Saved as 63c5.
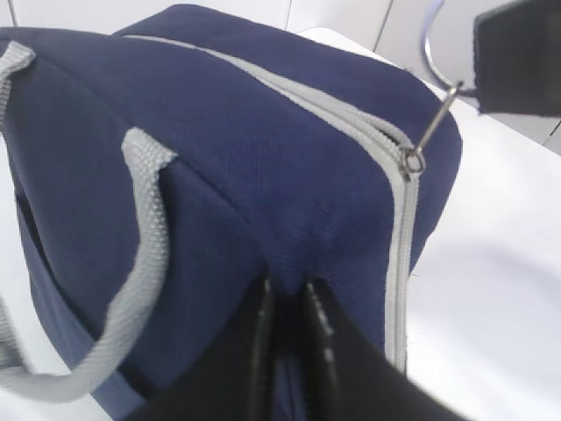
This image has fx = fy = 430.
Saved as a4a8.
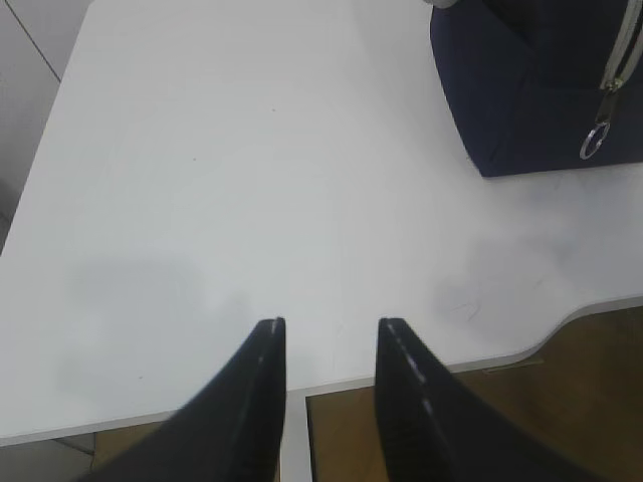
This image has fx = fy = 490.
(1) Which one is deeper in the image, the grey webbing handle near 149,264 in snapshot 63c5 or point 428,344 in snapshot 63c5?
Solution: Point 428,344 in snapshot 63c5 is farther.
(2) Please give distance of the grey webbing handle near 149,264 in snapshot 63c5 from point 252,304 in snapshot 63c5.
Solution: Close to 4.4 cm.
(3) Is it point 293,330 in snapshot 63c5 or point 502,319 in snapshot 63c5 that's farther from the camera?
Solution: Point 502,319 in snapshot 63c5 lies farther out.
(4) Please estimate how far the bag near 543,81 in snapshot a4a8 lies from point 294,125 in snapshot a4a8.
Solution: Approximately 23.9 cm.
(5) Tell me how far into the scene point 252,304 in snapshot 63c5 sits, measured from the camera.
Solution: It's about 9.8 cm away.
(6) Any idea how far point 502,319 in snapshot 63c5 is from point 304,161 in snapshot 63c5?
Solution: Somewhere around 34.4 cm.
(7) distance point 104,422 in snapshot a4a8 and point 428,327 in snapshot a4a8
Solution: approx 23.1 cm
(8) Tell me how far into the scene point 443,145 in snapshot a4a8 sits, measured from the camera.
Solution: About 43.7 cm.
